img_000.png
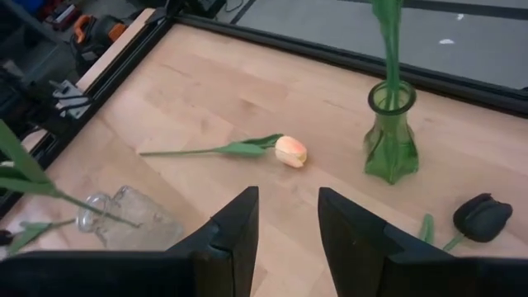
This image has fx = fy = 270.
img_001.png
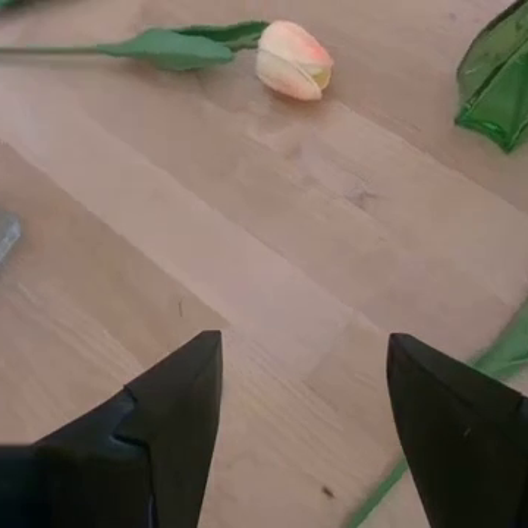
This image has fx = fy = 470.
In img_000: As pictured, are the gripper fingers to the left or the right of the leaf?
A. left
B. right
A.
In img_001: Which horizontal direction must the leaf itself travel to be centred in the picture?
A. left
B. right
B.
